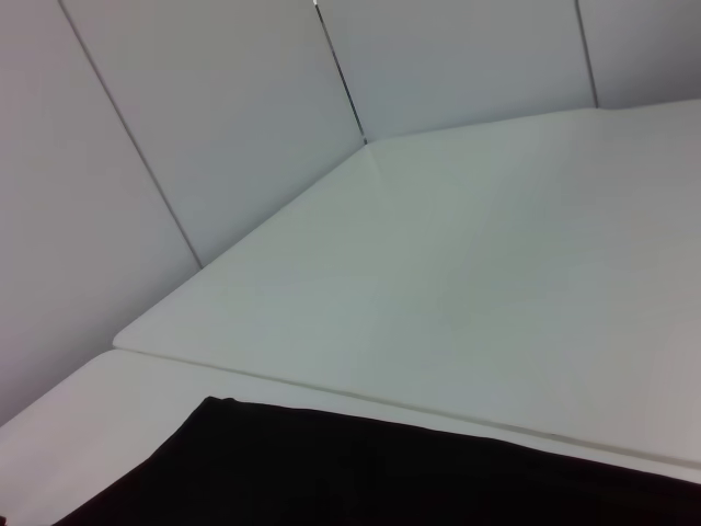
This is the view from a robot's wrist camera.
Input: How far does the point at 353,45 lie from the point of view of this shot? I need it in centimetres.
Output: Measured from the camera, the point at 353,45 is 110.8 centimetres away.
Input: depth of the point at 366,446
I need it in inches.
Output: The depth of the point at 366,446 is 18.8 inches.
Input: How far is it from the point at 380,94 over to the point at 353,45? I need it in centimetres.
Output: Going straight from the point at 380,94 to the point at 353,45 covers 9.2 centimetres.
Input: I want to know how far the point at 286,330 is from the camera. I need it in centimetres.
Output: In this image, the depth of the point at 286,330 is roughly 68.9 centimetres.
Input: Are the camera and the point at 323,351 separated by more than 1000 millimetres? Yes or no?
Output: no
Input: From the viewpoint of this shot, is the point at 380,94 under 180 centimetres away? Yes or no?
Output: yes
